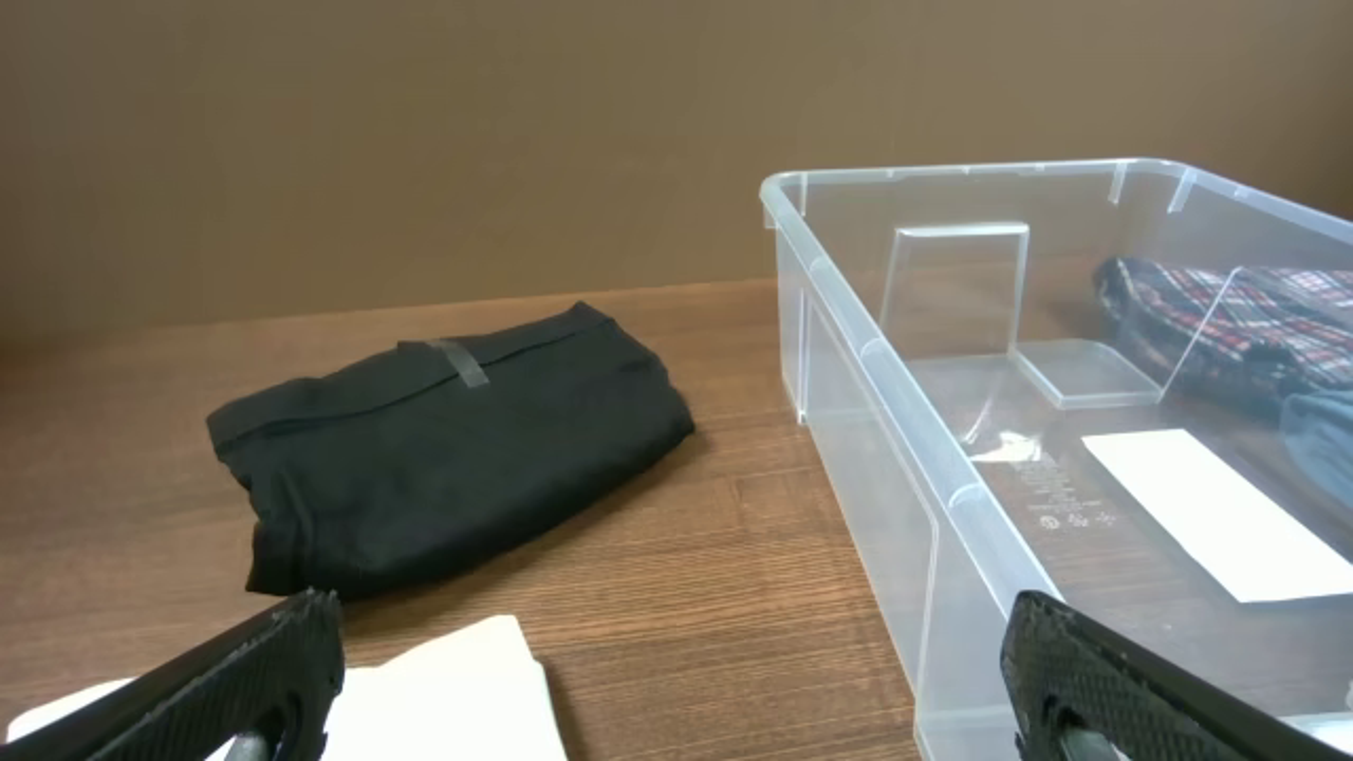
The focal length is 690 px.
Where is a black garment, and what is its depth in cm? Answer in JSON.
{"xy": [406, 466], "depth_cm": 34.3}
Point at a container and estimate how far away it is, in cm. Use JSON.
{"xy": [1036, 305], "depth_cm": 49.0}
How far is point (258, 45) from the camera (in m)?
0.49
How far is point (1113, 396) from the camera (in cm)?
44.2
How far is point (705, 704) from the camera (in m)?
0.27
